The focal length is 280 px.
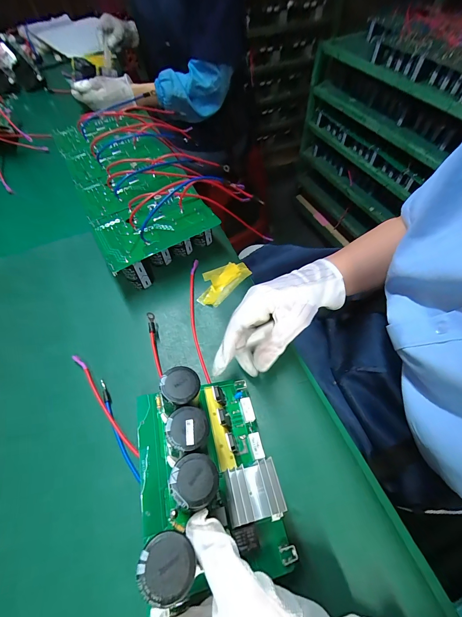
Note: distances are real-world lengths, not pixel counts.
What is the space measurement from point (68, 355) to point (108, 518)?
18.3cm

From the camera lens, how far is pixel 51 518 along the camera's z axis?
26.2cm

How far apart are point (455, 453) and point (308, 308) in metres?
0.167

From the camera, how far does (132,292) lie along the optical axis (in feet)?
1.299

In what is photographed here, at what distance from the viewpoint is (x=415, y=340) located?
280 millimetres

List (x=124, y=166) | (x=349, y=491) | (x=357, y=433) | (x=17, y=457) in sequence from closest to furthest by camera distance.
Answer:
1. (x=349, y=491)
2. (x=17, y=457)
3. (x=357, y=433)
4. (x=124, y=166)

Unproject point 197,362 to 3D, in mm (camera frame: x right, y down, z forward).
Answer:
(-41, 65, 336)

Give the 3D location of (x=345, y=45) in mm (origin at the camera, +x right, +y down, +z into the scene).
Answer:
(397, -908, 973)

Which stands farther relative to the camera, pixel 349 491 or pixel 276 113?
pixel 276 113

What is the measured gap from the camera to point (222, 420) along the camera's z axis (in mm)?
256

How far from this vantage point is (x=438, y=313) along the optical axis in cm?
27.4

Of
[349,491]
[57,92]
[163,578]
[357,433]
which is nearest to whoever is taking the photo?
[163,578]

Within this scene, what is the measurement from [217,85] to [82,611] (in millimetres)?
920

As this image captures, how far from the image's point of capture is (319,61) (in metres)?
1.034

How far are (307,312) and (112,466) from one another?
252 millimetres

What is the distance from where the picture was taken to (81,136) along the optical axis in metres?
0.531

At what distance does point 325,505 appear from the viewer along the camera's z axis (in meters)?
0.249

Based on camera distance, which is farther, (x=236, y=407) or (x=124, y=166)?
(x=124, y=166)

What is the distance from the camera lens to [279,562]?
219mm

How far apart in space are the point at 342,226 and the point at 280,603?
3.787ft

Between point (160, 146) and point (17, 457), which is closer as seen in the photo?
point (17, 457)

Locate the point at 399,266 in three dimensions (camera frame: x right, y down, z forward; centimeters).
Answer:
(19.0, -4.8, 31.7)

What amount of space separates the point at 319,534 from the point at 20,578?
0.257 meters
